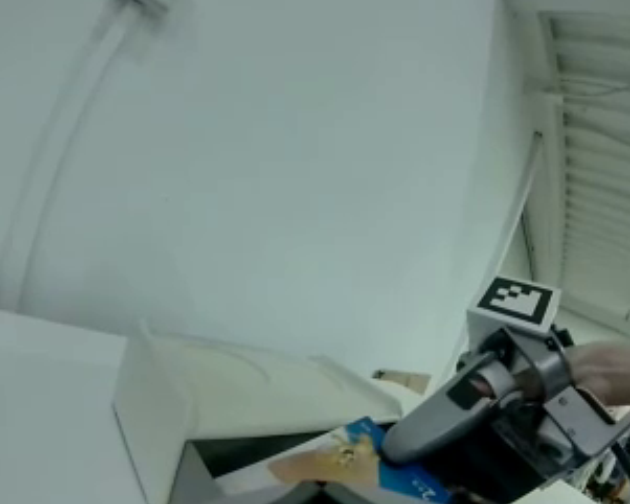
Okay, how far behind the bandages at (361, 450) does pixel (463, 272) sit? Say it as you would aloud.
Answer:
one hundred thirty-five centimetres
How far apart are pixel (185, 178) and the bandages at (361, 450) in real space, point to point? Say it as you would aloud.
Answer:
forty-eight centimetres
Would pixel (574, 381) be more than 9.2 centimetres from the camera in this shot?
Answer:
yes
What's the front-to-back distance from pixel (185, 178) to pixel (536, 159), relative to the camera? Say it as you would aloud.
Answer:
one hundred forty-five centimetres
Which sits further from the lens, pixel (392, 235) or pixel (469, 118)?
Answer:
pixel (469, 118)
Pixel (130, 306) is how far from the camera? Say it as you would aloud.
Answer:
forty-eight centimetres
